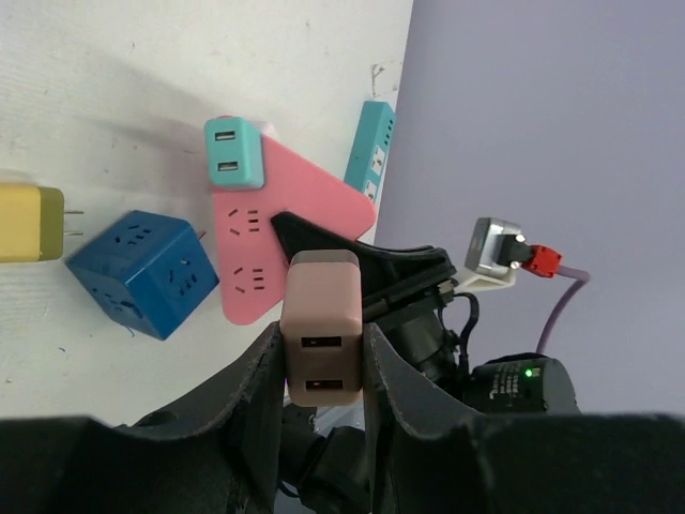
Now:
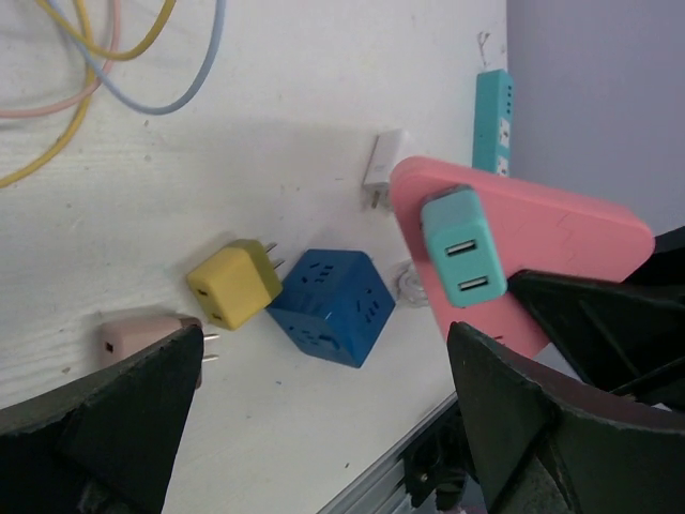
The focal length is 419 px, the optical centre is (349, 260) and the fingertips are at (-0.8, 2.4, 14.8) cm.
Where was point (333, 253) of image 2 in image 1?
[156, 217]
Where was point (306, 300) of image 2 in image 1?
[111, 260]
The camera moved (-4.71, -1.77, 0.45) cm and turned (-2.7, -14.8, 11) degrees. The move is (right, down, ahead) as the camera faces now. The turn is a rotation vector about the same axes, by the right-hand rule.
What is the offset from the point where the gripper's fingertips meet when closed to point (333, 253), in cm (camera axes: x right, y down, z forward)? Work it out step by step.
In image 1: (156, 217)
Lens distortion: small
Corrected for the turn = (156, 217) rotated by (2.7, 14.8, -11) degrees = (269, 226)
Shift in x = 269 − 333 = -64 px
Pixels from centre = 269 − 349 = -80 px
Depth = (focal length × move right − pixels from centre × move ahead) ÷ shift = (419 × (-4.71) − (-80) × 0.45) ÷ (-64) = (-1973.49 − (-36)) ÷ (-64) = -1937.49 ÷ (-64) = 30.3 cm
Right of the camera = (x − centre x) × depth ÷ focal length = (333 − 349) × 30.3 ÷ 419 = -1.2 cm
Down from the camera = (y − centre y) × depth ÷ focal length = (253 − 260) × 30.3 ÷ 419 = -0.5 cm
From the fingertips = (right, down, depth) − fingertips = (-1.2, -0.5, 30.3) − (-0.8, 2.4, 14.8) = (-0.4, -2.9, 15.5) cm
Between the fingers? no
